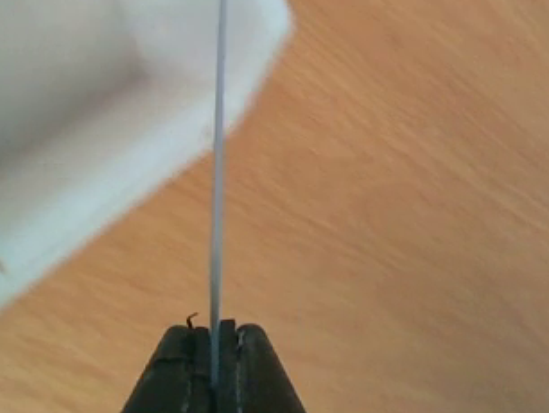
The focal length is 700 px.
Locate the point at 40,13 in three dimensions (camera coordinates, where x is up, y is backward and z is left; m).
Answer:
(0.067, -0.234, 0.082)

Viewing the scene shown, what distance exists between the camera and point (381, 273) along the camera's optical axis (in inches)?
15.42

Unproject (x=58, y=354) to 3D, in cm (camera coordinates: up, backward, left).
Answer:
(-5.5, -26.4, 8.1)

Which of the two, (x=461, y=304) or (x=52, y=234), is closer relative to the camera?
(x=52, y=234)

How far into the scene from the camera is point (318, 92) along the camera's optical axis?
33.9 cm

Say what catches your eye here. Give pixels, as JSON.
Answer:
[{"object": "thin card", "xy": [219, 123]}]

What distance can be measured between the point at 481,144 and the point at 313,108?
15.2 centimetres

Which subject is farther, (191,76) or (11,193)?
(191,76)

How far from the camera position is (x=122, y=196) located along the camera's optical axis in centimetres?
22.4

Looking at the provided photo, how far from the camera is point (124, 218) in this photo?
27.4cm

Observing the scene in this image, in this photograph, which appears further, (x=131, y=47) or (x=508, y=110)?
(x=508, y=110)

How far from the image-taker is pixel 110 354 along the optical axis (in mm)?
279

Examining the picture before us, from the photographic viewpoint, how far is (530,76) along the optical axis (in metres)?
0.475

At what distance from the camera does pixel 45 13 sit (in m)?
0.235

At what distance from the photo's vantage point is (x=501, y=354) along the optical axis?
491 millimetres

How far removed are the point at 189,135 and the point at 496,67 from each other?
27.3 centimetres

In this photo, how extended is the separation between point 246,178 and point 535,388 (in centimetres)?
32.2

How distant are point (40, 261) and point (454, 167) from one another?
0.284 m
